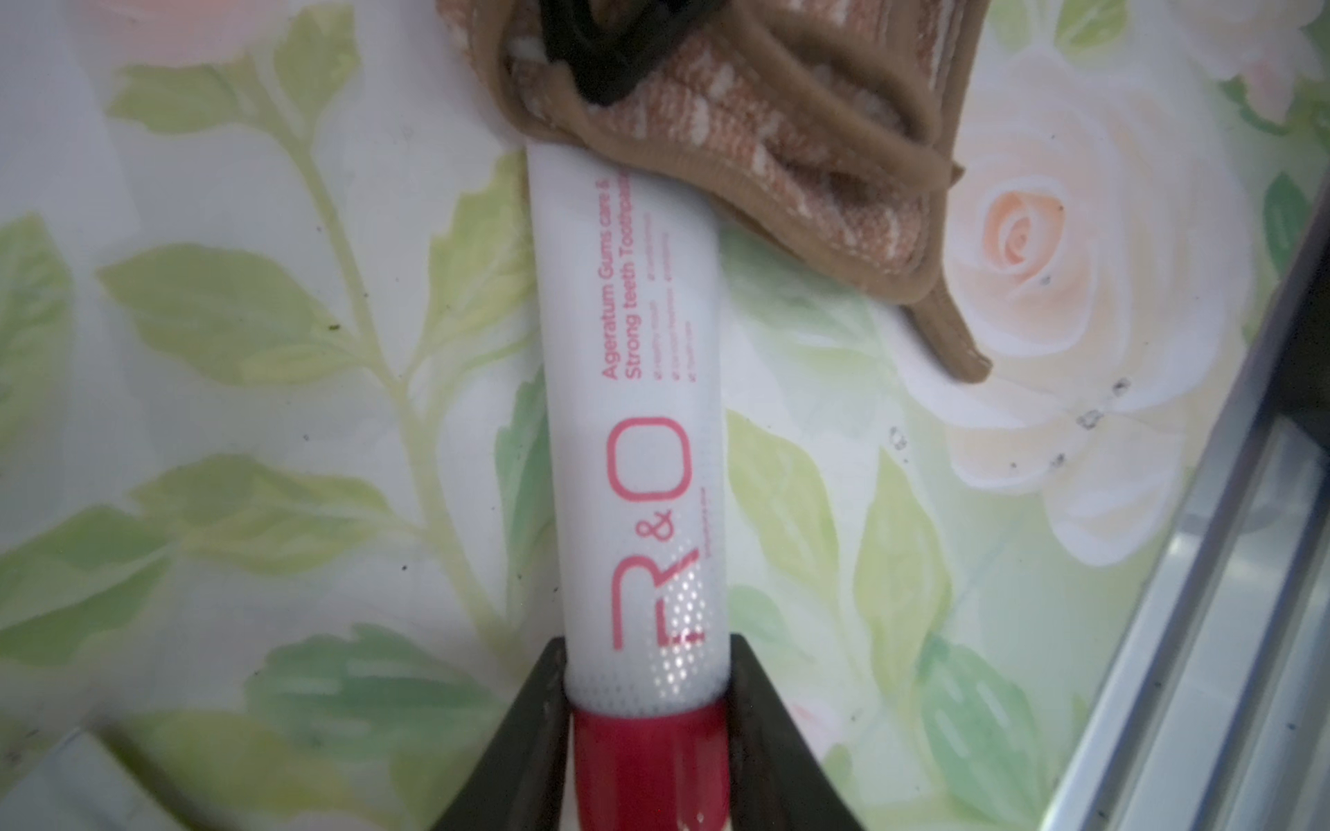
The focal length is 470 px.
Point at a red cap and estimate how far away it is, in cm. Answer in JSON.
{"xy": [649, 763], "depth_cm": 7.7}
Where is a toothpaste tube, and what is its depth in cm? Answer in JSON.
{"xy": [632, 403], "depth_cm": 8.7}
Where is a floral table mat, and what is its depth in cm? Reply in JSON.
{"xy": [216, 361], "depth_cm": 9.4}
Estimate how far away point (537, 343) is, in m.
0.103
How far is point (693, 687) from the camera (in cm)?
8.0
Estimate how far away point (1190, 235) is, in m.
0.141
